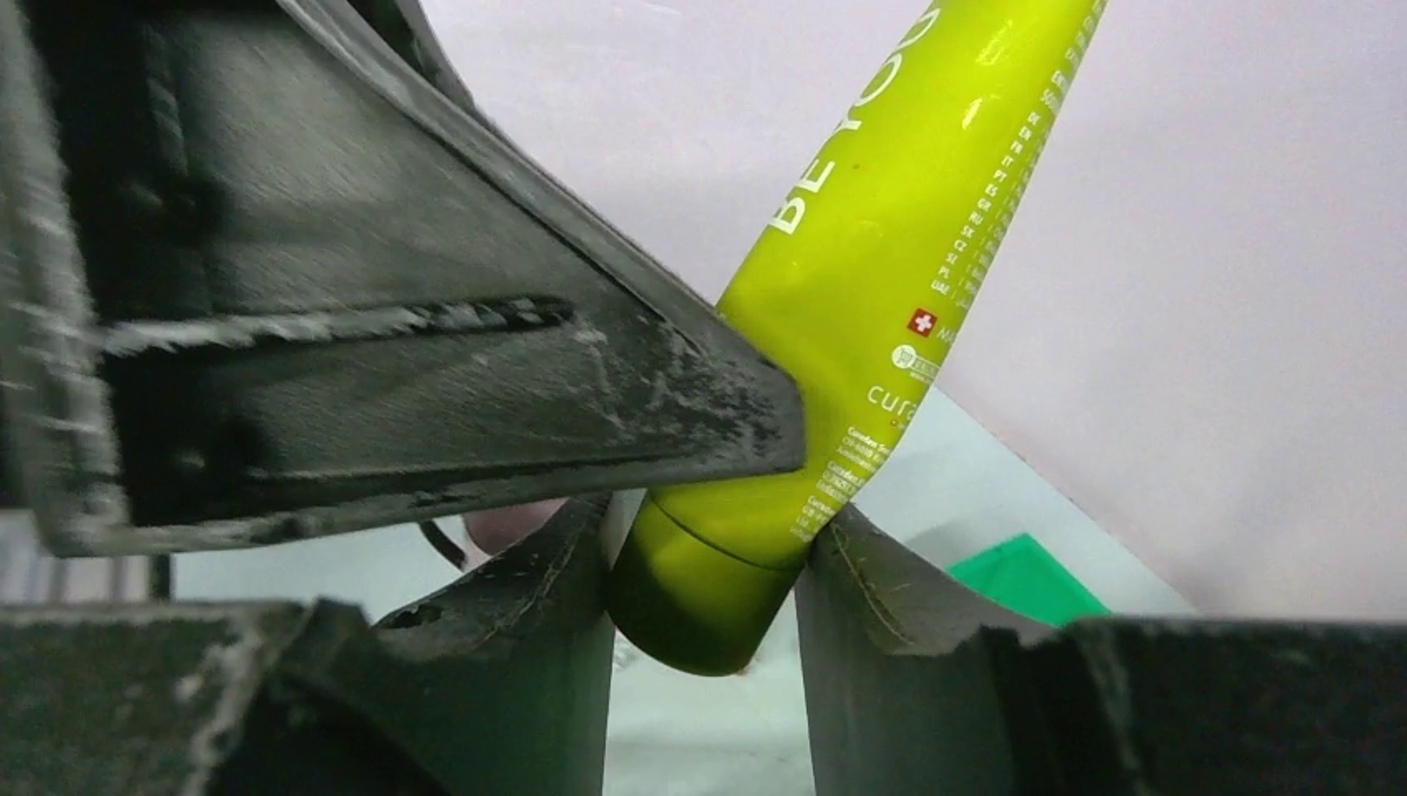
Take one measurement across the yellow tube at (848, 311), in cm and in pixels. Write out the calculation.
Real size ≈ 3.2 cm
Edge pixels: (750, 255), (940, 364)
Apparent size = √((940 - 750)² + (364 - 255)²) = 219 px
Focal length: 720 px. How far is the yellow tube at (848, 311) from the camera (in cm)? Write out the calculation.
Distance from the camera = focal length × real size / apparent size = 720 × 3.2 / 219 = 10.5 cm
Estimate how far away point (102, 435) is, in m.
0.071
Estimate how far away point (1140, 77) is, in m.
0.571
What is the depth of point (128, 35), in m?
0.074
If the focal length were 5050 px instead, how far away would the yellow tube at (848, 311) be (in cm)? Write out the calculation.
Distance from the camera = focal length × real size / apparent size = 5050 × 3.2 / 219 = 73.8 cm
